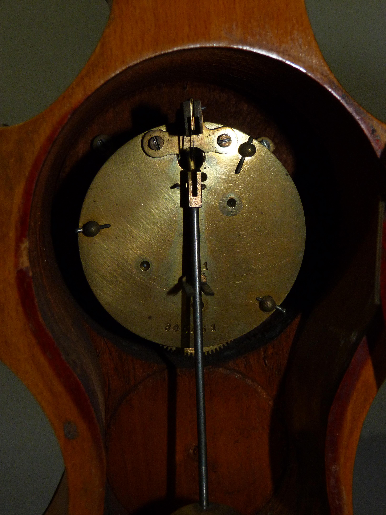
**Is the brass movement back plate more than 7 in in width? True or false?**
False.

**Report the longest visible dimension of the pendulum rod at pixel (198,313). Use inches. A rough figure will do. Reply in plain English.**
Estimated 5 in.

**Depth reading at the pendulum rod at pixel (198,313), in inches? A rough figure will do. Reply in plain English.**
Looks like 12 in.

